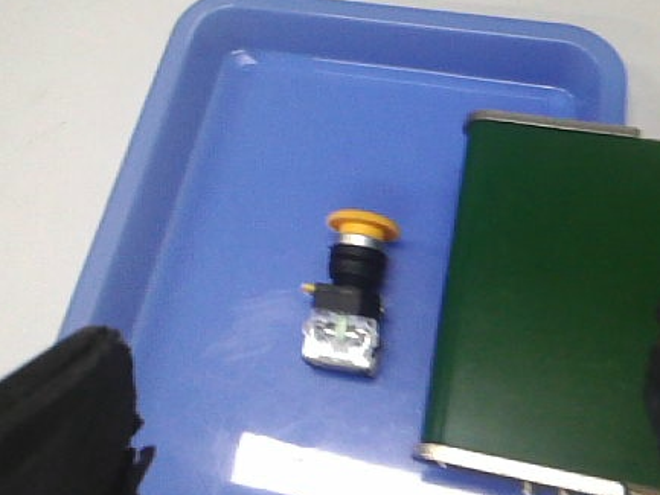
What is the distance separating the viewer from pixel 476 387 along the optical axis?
11.52 inches

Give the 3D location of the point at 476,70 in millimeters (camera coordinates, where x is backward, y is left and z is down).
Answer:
(-423, -84, -102)

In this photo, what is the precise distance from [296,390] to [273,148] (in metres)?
0.14

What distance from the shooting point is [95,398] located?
0.10m

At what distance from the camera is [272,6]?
1.402 ft

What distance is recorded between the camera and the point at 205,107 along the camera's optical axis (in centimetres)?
44.2

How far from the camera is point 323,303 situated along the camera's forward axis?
35.4 centimetres

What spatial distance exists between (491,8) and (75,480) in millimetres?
411

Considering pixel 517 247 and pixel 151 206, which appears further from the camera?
pixel 151 206

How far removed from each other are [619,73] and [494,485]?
216 millimetres

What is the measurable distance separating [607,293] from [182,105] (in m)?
0.25

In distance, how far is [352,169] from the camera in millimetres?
415

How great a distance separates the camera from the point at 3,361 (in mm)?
399

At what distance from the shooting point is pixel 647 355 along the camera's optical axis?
0.341ft

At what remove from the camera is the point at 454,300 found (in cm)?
31.0

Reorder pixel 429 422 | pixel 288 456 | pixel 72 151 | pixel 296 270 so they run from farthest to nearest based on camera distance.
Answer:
pixel 72 151 > pixel 296 270 > pixel 288 456 > pixel 429 422

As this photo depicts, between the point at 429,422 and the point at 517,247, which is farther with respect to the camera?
the point at 517,247

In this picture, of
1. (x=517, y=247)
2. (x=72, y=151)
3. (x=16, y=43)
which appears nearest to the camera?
(x=517, y=247)

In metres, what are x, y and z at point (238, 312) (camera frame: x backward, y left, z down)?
(-0.393, 0.046, 0.033)

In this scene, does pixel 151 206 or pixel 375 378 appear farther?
pixel 151 206

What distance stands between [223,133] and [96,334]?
1.138 feet

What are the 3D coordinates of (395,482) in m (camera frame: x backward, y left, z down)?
(-0.345, -0.030, 0.105)

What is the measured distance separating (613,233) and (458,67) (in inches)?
6.17
